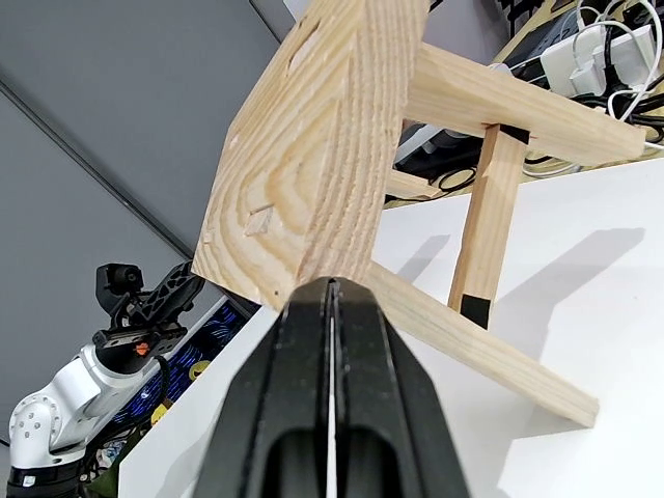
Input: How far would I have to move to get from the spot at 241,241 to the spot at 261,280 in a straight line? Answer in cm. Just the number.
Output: 5.0
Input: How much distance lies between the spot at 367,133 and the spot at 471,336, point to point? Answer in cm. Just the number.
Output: 10.8
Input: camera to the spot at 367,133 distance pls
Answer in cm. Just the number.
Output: 12.4
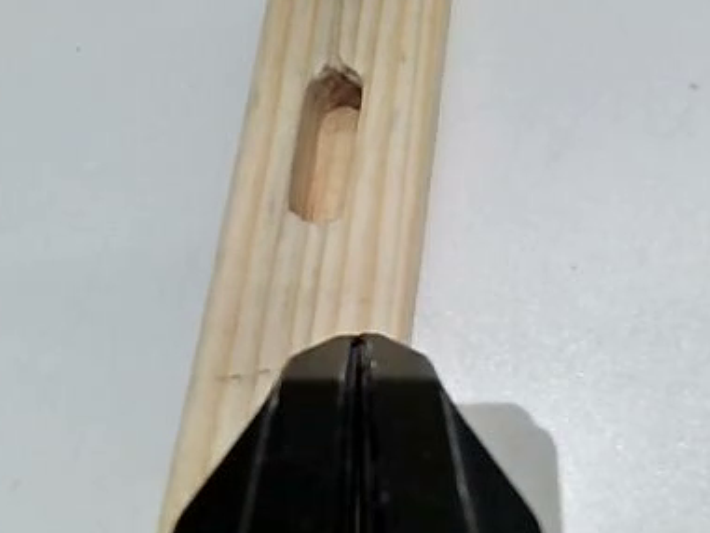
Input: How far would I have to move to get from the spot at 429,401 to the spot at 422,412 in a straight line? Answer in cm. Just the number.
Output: 0.4
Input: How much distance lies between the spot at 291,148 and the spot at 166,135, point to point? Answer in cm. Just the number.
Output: 4.1
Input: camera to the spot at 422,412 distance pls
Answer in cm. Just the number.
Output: 7.3
